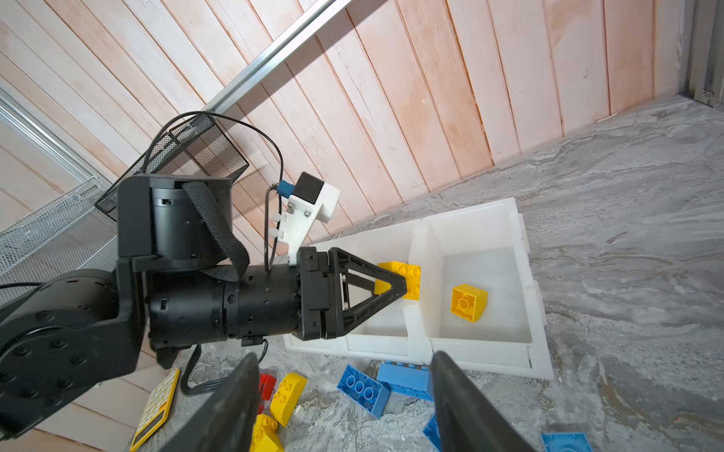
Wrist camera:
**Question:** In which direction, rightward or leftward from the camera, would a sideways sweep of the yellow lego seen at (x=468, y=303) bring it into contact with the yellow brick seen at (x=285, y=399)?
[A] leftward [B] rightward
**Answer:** [A]

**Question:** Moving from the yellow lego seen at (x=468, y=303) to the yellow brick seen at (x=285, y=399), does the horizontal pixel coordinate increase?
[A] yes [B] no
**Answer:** [B]

